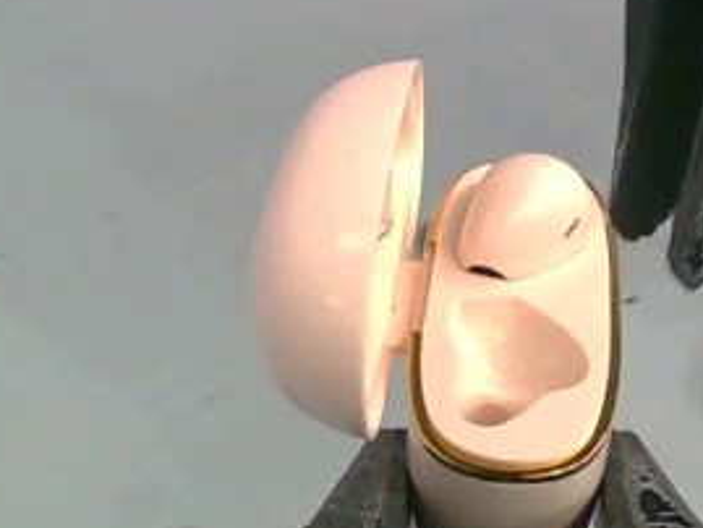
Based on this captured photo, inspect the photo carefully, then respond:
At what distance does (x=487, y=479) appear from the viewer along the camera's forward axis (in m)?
0.111

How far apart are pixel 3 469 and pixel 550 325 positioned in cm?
37.3

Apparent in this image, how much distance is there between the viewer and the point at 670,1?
268 millimetres

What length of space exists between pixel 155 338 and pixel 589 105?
300 millimetres

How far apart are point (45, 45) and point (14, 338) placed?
245 millimetres

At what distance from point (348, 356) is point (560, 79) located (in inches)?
23.66

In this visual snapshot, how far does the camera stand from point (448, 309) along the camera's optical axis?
0.403 ft

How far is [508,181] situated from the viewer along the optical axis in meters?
0.131

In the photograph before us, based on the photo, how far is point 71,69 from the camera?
67.5cm

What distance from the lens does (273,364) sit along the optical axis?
0.111 metres

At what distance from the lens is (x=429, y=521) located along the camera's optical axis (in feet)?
0.402

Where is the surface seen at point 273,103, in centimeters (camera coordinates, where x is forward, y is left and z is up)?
(65.3, 4.1, 9.0)

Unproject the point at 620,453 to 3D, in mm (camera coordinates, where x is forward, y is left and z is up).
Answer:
(131, -32, -23)

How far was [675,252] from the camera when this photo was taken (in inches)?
10.60

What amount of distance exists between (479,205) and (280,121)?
0.518m

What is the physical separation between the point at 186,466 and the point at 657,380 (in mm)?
206

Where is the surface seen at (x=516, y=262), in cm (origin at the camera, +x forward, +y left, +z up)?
(12.6, -1.9, 0.0)

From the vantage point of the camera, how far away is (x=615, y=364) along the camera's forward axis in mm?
120
